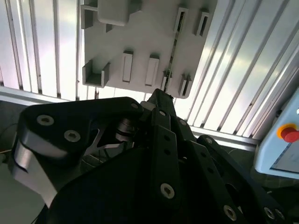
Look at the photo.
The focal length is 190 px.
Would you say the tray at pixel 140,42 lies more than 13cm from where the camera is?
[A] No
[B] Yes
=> [B]
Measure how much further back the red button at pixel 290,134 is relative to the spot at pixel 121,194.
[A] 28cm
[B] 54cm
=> [A]
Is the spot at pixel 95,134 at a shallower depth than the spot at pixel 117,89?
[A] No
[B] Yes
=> [B]
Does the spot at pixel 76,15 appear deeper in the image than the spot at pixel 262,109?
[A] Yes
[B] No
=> [B]
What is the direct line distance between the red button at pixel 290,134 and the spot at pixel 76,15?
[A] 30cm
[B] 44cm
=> [B]
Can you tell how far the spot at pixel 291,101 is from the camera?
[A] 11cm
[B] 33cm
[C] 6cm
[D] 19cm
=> [B]
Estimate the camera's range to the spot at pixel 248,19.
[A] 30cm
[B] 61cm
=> [A]
